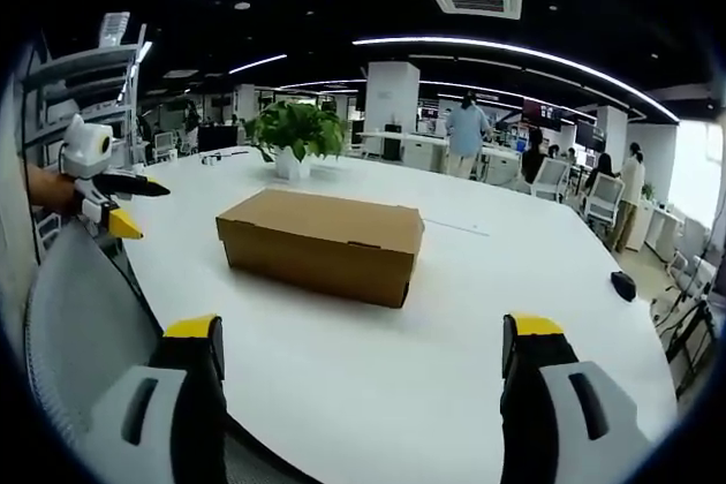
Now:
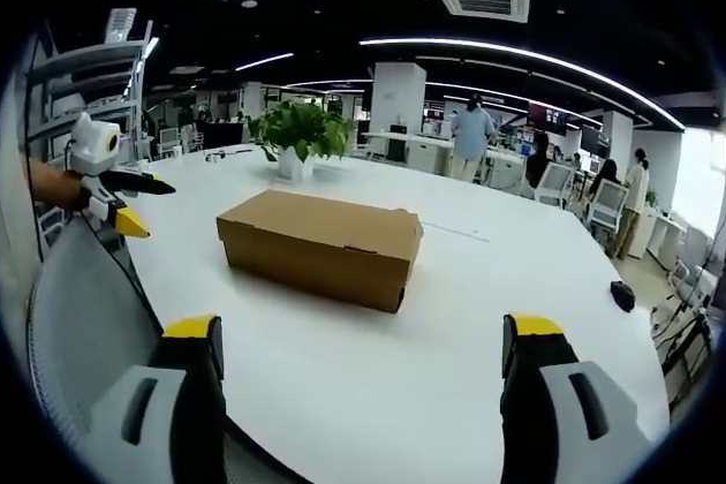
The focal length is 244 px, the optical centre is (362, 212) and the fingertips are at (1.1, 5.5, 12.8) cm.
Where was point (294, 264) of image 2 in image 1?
[296, 262]
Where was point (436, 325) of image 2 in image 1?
[440, 319]
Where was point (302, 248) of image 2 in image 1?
[304, 245]
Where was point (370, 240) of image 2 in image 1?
[373, 235]
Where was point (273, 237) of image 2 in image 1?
[275, 235]
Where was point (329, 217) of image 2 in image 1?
[330, 214]
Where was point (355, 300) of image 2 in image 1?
[358, 296]
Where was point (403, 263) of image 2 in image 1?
[407, 256]
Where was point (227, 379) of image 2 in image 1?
[228, 379]
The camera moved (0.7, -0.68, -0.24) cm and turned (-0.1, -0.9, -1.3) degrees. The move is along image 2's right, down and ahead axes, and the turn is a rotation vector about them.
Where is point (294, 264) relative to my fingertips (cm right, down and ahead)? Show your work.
Same point in image 1: (296, 262)
Lens distortion: small
Without the rotation = (296, 262) rotated by (0.1, 0.9, 1.3) degrees = (299, 260)
Disparity in x = 299 − 294 = 5 px, too small to triangulate
Estimated depth ≈ 32.2 cm
Right of the camera ≈ -9.4 cm
Down from the camera ≈ 7.2 cm
Offset = (right, down, depth) − fingertips = (-9.4, 7.2, 32.2) − (1.1, 5.5, 12.8) = (-10.5, 1.7, 19.4) cm
Between the fingers? no
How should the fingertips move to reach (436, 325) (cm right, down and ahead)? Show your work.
Same point in image 1: (440, 319)
Lens distortion: too large to triangulate
Estimated depth ≈ 29.0 cm
Right of the camera ≈ 9.9 cm
Down from the camera ≈ 15.2 cm
Offset = (right, down, depth) − fingertips = (9.9, 15.2, 29.0) − (1.1, 5.5, 12.8) = (8.8, 9.7, 16.2) cm
Between the fingers? no
